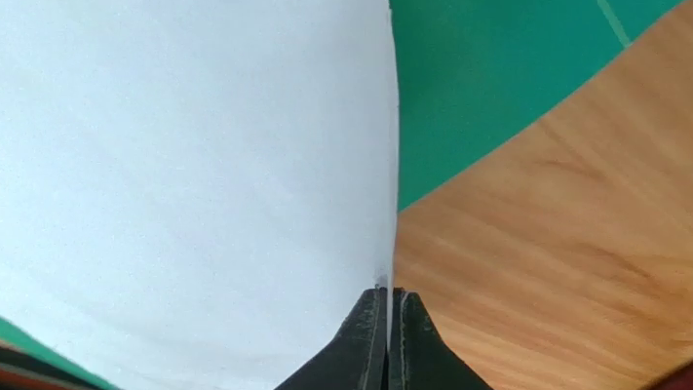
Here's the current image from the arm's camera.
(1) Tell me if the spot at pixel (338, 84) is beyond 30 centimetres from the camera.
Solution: Nope
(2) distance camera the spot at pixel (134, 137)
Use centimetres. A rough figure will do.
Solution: 19
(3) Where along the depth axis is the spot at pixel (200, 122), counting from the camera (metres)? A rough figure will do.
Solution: 0.19
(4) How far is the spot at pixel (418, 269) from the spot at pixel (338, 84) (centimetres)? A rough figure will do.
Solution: 9
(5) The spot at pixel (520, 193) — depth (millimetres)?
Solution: 216
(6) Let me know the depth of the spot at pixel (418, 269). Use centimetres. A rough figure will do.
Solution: 24
